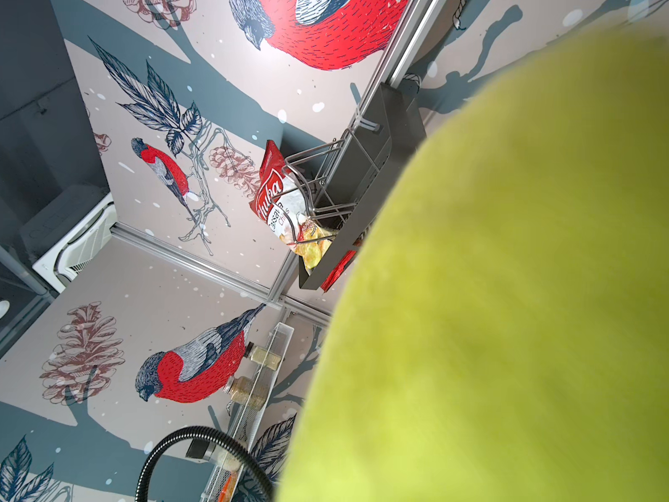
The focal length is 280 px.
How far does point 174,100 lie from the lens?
573 mm

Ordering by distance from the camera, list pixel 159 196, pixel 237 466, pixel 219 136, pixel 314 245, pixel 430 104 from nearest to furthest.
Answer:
pixel 430 104 < pixel 314 245 < pixel 219 136 < pixel 237 466 < pixel 159 196

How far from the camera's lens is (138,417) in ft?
2.592

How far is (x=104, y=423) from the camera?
2.505ft

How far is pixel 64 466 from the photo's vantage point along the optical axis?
2.333ft

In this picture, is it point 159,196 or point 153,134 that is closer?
point 153,134

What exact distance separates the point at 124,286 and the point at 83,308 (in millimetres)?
102

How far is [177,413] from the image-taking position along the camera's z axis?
82.2 centimetres

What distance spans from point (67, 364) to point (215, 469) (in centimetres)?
46.0

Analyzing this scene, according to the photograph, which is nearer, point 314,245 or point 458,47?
point 458,47

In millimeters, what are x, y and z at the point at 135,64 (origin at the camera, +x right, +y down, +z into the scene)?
(-357, -314, 536)

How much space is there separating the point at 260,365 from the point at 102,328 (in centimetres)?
45.0

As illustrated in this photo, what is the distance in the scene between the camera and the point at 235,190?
0.718 m

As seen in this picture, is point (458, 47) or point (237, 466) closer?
point (458, 47)

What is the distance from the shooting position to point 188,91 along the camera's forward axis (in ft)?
1.808

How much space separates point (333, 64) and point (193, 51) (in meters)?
0.241

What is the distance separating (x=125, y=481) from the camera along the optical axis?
0.731 m

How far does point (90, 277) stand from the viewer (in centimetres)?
88.8

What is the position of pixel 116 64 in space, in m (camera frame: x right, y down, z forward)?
(-0.398, -0.319, 0.545)

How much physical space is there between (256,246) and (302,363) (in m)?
0.412

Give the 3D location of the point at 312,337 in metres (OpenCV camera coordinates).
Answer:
(-0.075, 0.292, 1.044)

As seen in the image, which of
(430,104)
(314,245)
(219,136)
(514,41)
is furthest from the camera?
(219,136)

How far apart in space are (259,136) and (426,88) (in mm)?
333
